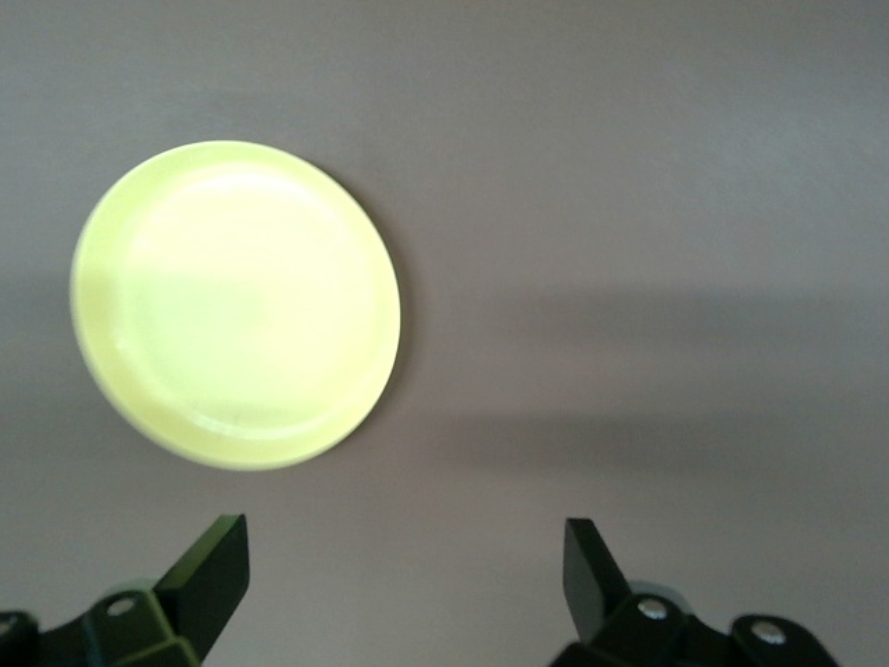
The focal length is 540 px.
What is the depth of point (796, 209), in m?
0.295
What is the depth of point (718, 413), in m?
0.319
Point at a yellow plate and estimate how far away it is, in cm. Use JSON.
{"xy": [236, 311], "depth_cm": 31.1}
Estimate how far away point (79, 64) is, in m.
0.289
